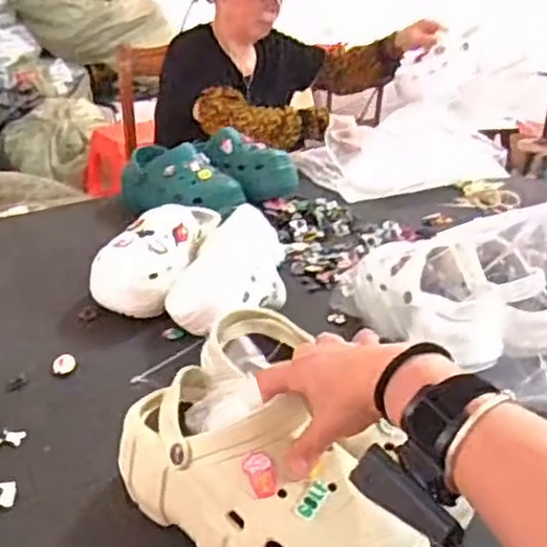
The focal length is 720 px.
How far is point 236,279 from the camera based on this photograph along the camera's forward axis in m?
0.855

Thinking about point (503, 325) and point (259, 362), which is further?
point (503, 325)

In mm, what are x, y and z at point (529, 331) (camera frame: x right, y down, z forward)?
(294, 67, 850)

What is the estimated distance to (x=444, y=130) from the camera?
151.8 centimetres

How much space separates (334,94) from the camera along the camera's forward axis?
182.2cm

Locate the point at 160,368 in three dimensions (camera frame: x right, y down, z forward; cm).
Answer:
(-10.6, 8.9, 67.2)

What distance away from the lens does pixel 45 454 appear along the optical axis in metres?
0.656

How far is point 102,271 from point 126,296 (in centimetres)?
5.0

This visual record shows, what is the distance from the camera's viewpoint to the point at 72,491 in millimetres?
613

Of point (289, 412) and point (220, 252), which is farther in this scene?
point (220, 252)

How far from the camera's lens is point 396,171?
1537 millimetres

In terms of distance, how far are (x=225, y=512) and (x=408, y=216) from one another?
925mm

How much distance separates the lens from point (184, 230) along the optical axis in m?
0.938

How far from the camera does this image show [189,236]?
0.947 metres

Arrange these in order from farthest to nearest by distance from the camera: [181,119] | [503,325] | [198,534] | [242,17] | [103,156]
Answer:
[103,156], [181,119], [242,17], [503,325], [198,534]

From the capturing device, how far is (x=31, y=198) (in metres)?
1.538

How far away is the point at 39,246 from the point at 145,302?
41.1 cm

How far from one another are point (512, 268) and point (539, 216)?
0.140 metres

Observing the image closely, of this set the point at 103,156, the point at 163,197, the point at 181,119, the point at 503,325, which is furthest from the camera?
the point at 103,156

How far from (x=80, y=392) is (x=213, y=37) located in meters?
1.101

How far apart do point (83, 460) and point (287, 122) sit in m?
0.987

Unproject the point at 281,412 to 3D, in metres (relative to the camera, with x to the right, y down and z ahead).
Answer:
(0.006, 0.105, 0.550)

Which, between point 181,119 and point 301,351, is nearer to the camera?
point 301,351
